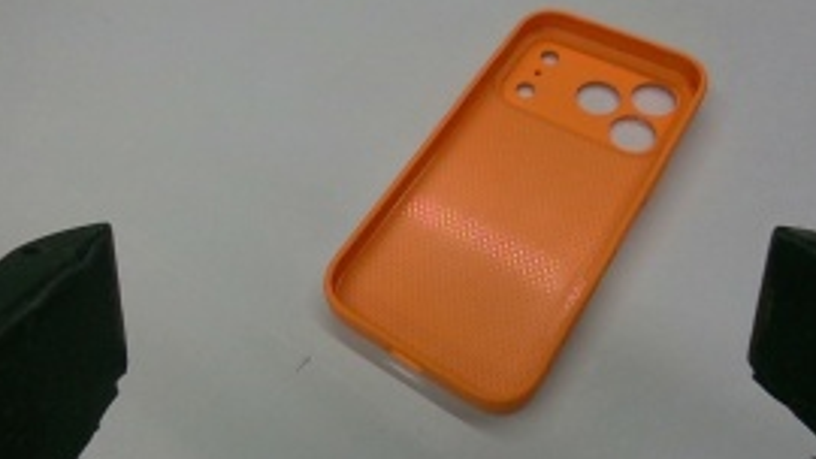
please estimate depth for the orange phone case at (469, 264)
About 21.9 cm.
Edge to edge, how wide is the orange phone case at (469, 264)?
About 7.6 cm.
